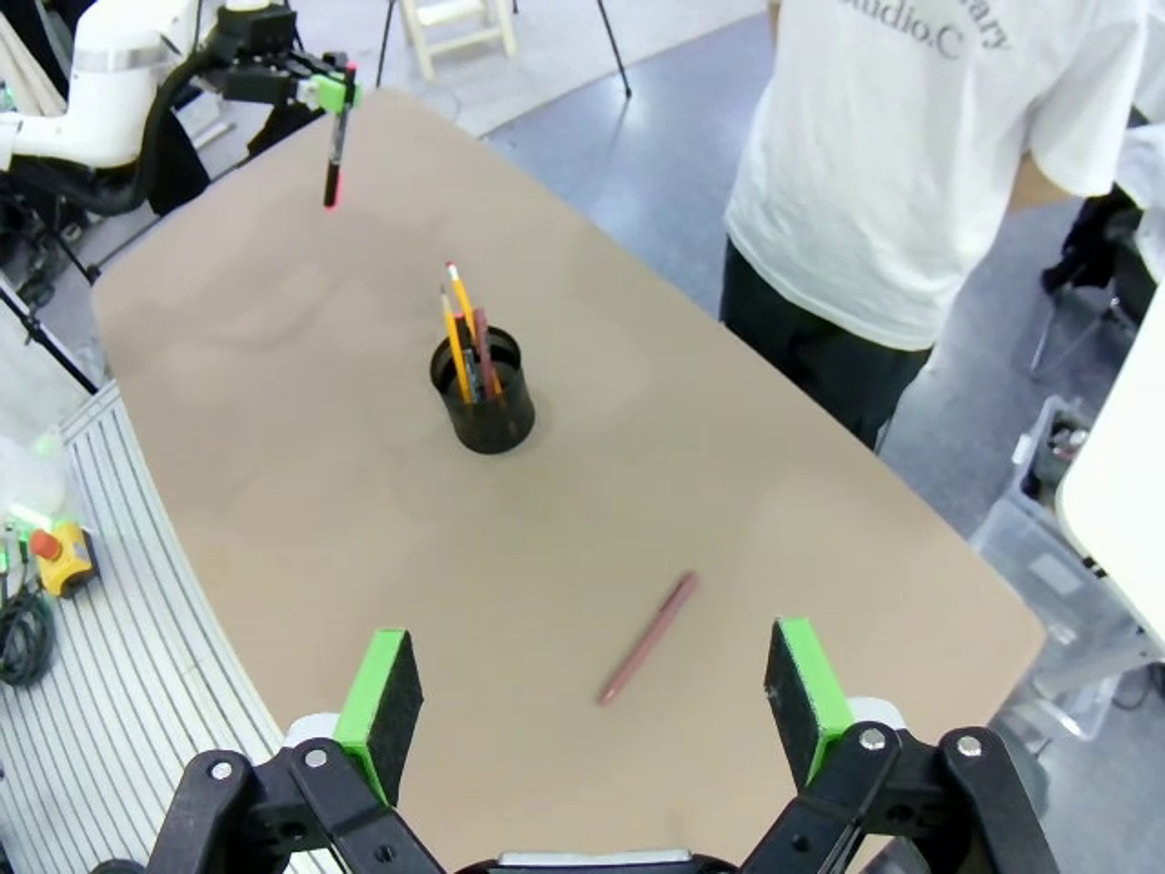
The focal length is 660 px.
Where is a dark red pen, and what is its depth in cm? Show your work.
Location: (650, 638)
Endpoints: (603, 705), (694, 574)
Span in the image = √((694 - 603)² + (705 - 574)²) = 160 px
True span ≈ 13.9 cm
Distance from the camera = focal length × true span / span in the image = 660 × 13.9 / 160 = 57.3 cm
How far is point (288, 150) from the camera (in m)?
0.90
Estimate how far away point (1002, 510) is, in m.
1.36
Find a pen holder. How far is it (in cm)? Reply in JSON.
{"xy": [488, 406], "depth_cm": 56.6}
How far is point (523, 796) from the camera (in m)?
0.49
